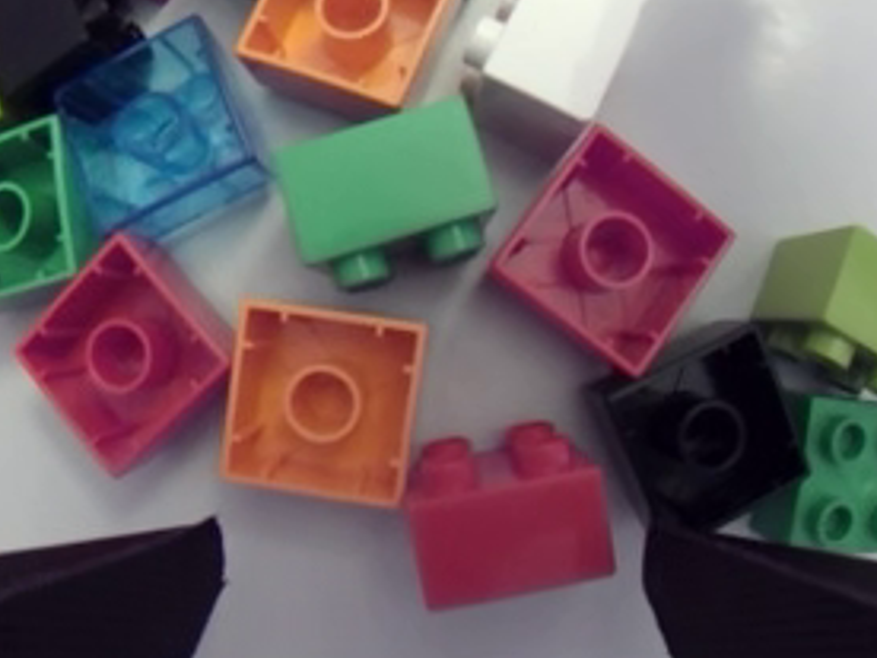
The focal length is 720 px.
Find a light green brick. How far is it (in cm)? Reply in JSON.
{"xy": [862, 306], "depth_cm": 10.9}
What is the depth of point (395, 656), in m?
0.144
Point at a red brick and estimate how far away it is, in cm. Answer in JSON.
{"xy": [509, 522], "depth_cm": 11.1}
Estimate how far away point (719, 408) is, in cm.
12.0
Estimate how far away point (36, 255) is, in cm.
12.9
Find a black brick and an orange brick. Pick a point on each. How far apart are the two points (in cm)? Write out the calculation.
Black brick: at (697, 430), depth: about 12.6 cm
Orange brick: at (325, 405), depth: about 12.4 cm
Gap across the image: about 6.7 cm
Depth gap = 12.6 - 12.4 = 0.2 cm
Straight-line distance = sqrt(gap across the image^2 + depth gap^2) = sqrt(6.7^2 + 0.2^2) = 6.7 cm
